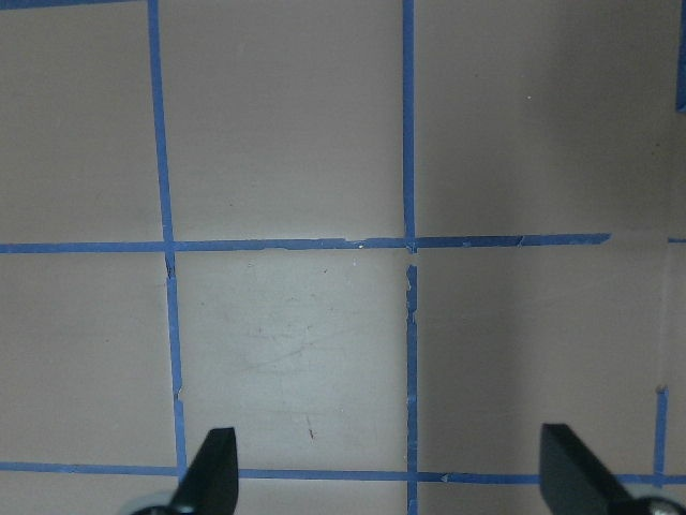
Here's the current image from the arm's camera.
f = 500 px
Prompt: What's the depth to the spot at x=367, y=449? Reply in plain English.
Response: Along the camera's viewing axis, the spot at x=367, y=449 is 19.9 in out.

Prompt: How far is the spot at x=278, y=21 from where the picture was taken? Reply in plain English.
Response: In this image, the depth of the spot at x=278, y=21 is roughly 18.1 in.

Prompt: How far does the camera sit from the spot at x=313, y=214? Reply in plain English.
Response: From the lens, the spot at x=313, y=214 is about 18.9 in away.

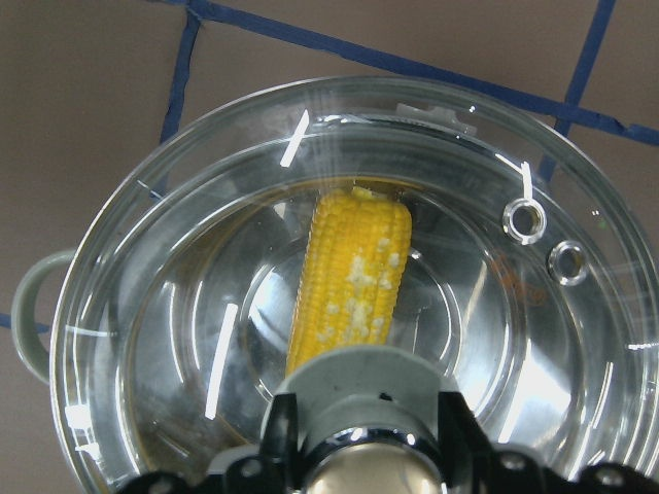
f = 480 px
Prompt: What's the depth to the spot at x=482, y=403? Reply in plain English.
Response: Along the camera's viewing axis, the spot at x=482, y=403 is 11.1 in out.

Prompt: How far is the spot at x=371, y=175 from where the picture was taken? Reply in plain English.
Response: In this image, the depth of the spot at x=371, y=175 is roughly 7.9 in.

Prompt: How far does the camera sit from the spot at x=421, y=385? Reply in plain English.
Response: From the lens, the spot at x=421, y=385 is about 6.0 in away.

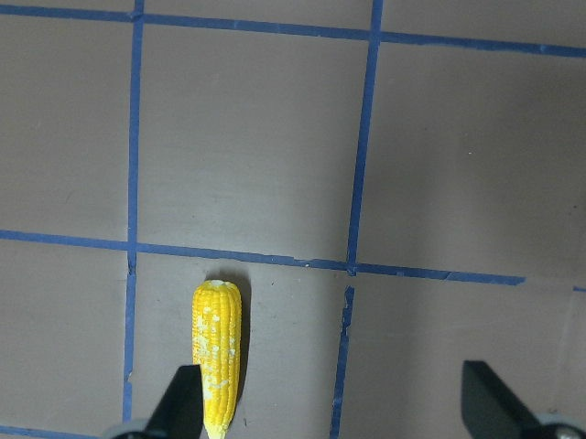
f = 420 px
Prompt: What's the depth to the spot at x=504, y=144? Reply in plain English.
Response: Along the camera's viewing axis, the spot at x=504, y=144 is 17.0 in out.

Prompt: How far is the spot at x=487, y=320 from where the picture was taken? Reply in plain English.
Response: In this image, the depth of the spot at x=487, y=320 is roughly 18.1 in.

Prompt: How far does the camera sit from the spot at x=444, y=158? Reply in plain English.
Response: From the lens, the spot at x=444, y=158 is about 17.2 in away.

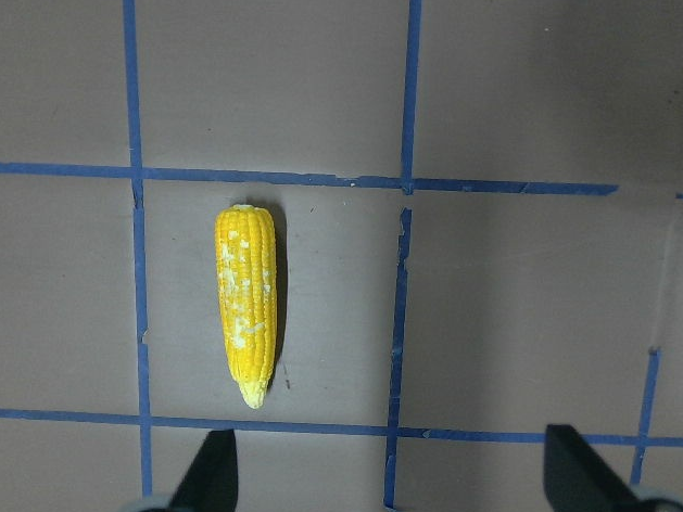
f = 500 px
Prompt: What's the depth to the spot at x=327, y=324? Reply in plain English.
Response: Along the camera's viewing axis, the spot at x=327, y=324 is 18.5 in out.

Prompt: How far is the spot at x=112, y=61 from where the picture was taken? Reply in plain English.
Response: In this image, the depth of the spot at x=112, y=61 is roughly 17.0 in.

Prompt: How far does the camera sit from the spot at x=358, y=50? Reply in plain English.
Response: From the lens, the spot at x=358, y=50 is about 16.7 in away.

